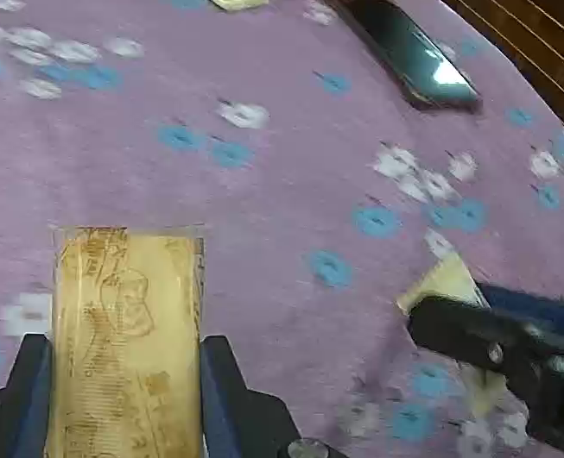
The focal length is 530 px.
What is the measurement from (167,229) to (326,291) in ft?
0.261

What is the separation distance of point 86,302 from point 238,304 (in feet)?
0.373

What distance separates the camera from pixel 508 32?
1005mm

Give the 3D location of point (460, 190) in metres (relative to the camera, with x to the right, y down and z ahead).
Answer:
(0.118, -0.024, 0.331)

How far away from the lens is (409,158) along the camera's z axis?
1.106ft

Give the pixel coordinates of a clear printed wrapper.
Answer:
[127,378]

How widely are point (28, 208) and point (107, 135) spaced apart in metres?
0.067

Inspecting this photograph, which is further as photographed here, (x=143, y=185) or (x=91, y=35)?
(x=91, y=35)

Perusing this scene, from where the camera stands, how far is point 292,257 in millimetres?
254

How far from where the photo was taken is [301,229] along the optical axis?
268 mm

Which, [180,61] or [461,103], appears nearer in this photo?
[180,61]

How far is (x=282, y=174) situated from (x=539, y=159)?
0.747ft

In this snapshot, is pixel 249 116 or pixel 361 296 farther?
pixel 249 116

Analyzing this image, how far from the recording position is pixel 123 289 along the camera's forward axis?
12.1 cm

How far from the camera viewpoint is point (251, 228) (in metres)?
0.259

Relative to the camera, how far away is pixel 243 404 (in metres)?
0.096

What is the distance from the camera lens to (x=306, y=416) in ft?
0.658

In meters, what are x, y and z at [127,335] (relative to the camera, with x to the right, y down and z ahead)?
(-0.035, 0.025, 0.117)
